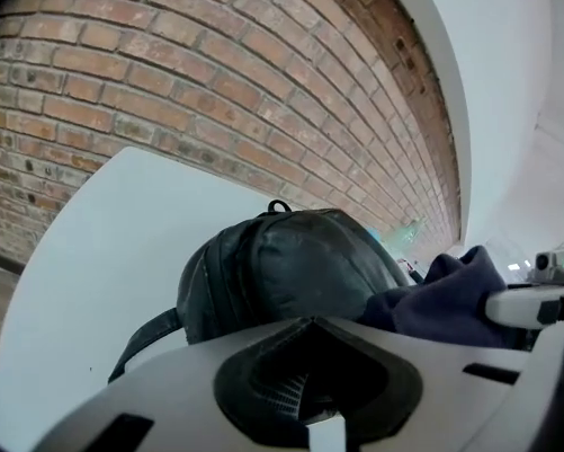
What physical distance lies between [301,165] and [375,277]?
402 millimetres

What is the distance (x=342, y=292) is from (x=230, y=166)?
420 millimetres

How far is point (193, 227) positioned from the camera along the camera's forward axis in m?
0.286

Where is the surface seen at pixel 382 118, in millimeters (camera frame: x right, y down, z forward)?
(317, -363, 454)

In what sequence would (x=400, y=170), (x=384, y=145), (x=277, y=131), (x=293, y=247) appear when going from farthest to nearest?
(x=400, y=170) → (x=384, y=145) → (x=277, y=131) → (x=293, y=247)

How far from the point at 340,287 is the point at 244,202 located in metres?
0.338

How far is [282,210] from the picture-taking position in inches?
19.87

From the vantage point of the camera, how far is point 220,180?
17.72 inches

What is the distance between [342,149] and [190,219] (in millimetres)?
474

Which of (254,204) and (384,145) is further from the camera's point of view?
(384,145)

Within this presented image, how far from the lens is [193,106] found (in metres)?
0.332

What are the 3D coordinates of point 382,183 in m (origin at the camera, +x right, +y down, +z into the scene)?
(0.427, -0.193, 0.648)

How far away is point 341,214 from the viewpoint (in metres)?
0.347

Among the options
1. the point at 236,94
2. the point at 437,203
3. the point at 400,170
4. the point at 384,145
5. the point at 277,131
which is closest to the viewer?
the point at 236,94

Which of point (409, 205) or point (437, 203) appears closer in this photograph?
point (409, 205)

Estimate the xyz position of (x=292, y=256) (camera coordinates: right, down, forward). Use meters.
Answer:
(0.011, 0.034, 0.187)

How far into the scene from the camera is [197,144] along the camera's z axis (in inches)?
15.40

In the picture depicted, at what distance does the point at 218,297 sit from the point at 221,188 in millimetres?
347

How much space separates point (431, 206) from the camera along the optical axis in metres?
0.920

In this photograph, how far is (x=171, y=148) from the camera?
0.375 meters

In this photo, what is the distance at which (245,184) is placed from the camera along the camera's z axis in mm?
500

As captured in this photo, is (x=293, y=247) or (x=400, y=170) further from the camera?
(x=400, y=170)

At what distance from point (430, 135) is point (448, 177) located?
475 millimetres
